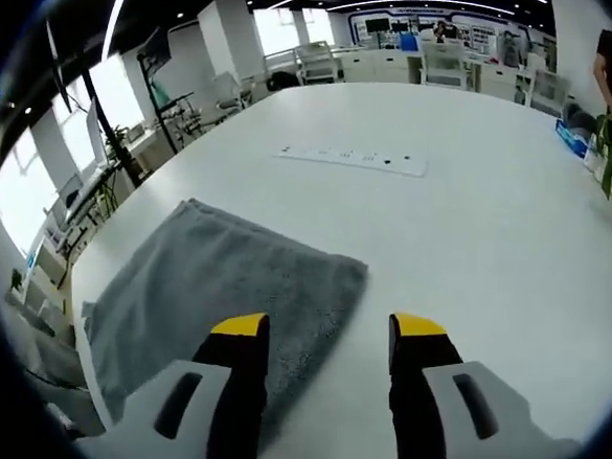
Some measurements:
1. How far is the white power strip near (x=353, y=159) from the point at (x=314, y=36)? Answer in cm. A rough figure will do. Answer in JSON.
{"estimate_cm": 651}
2. How far is the point at (x=290, y=164) from the towel near (x=217, y=288)? Answer in cm. A rough figure will do. Answer in JSON.
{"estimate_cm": 24}
3. How far is the point at (x=349, y=90) from the point at (x=205, y=217)? Answer in cm. A rough figure will do. Answer in JSON.
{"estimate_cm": 66}
4. How far is the point at (x=133, y=199) from the point at (x=152, y=247)? Answer in cm. A rough figure will do. Answer in JSON.
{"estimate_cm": 34}
5. Give me the depth of the point at (x=205, y=217). Answer in cm. A rough figure will do. Answer in JSON.
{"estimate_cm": 32}
